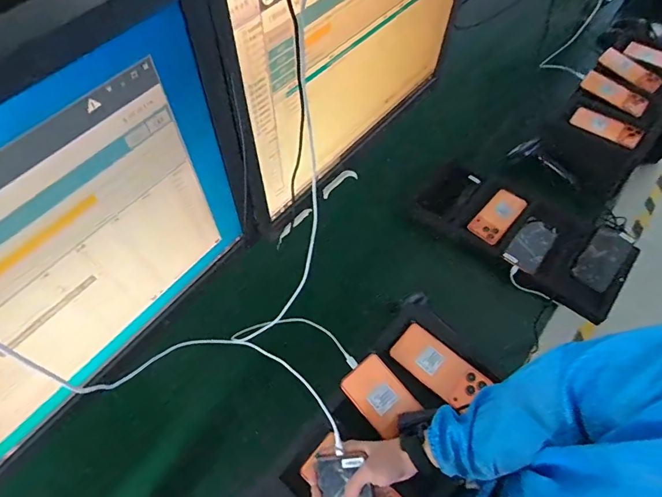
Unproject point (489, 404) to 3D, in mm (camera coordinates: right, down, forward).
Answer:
(188, 184, 490)

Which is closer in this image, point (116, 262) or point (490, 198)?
point (116, 262)

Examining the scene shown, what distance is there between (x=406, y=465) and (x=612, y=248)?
0.636 m

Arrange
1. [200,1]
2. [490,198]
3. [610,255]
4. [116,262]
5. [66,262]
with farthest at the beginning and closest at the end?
[490,198] > [610,255] > [116,262] > [66,262] > [200,1]

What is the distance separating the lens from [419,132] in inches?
40.35

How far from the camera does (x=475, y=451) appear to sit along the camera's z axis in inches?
19.20

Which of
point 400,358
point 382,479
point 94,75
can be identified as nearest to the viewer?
point 94,75

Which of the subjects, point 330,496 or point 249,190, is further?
point 330,496

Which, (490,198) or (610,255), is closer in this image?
(610,255)

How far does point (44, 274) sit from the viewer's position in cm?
26.7

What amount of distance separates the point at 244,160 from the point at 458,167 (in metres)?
0.779

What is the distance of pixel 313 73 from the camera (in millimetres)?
371

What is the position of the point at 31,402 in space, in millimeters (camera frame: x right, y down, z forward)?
(-246, 126, 339)

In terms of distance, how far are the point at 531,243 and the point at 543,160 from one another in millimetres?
217

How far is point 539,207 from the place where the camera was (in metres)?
0.966

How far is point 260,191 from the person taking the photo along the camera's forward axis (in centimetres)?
41.9

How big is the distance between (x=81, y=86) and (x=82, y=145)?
36 millimetres

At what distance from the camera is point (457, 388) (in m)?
0.659

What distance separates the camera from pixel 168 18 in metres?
0.230

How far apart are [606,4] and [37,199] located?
1.791 m

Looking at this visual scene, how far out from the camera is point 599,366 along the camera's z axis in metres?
0.388

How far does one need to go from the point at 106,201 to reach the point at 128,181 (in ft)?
0.062

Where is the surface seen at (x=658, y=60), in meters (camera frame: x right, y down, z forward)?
(0.818, -0.469, 1.034)
